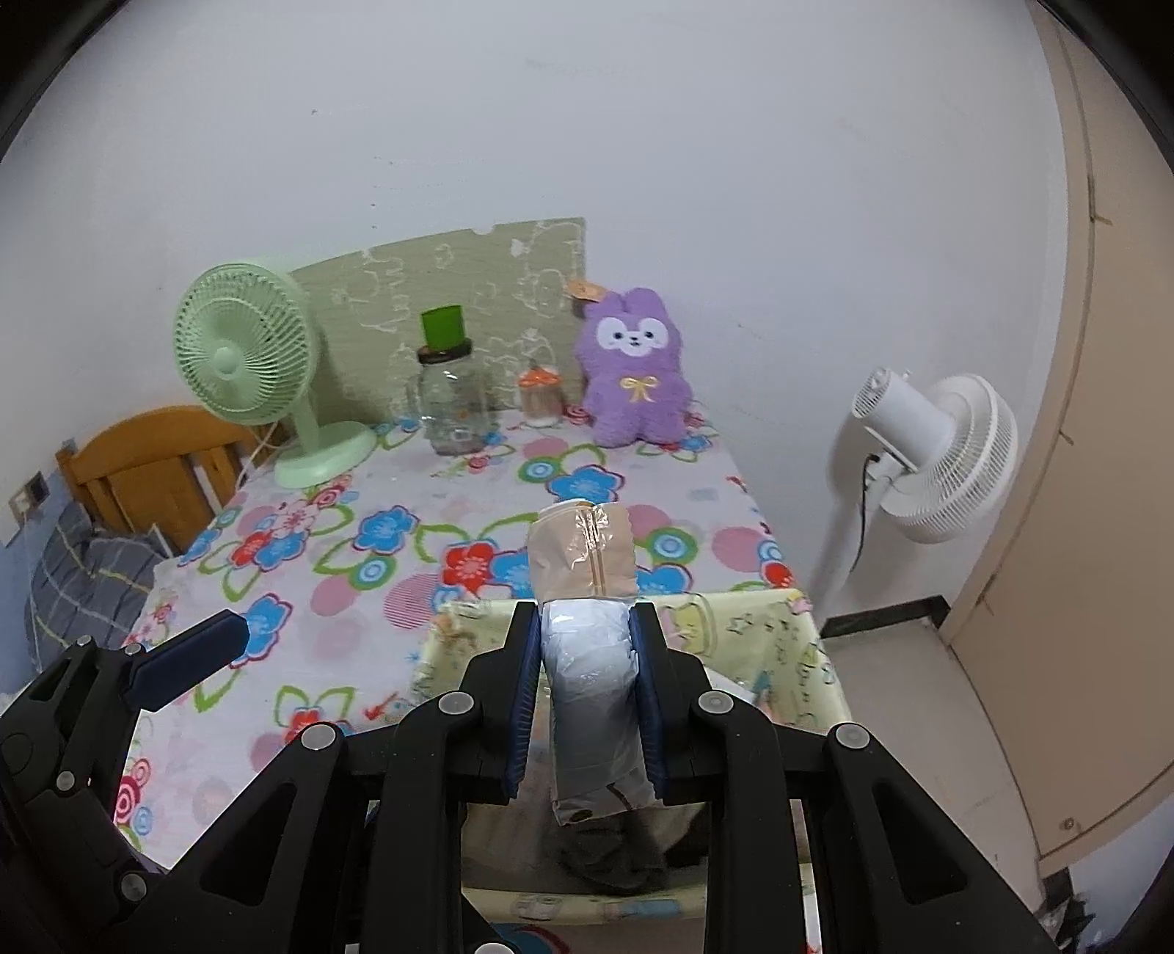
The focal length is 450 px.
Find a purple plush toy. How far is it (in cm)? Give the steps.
Position in the image: (629, 343)
Edge pixels: (587, 376), (680, 361)
Size in the image = √((680 − 587)² + (376 − 361)²) = 94 px
True size ≈ 12.1 cm
Distance from the camera = focal length × true size ÷ size in the image = 450 × 12.1 ÷ 94 = 57.9 cm
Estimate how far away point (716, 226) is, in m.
0.535
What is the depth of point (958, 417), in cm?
49.7
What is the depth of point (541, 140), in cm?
46.2
